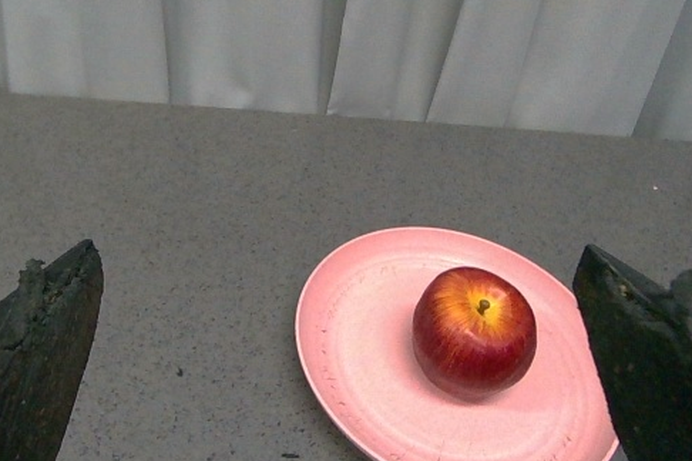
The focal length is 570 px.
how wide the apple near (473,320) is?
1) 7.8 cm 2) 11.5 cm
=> 1
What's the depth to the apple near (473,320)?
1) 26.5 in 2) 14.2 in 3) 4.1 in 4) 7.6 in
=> 2
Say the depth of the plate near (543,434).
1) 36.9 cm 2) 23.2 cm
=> 1
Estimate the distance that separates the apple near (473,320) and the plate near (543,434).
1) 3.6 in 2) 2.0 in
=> 1
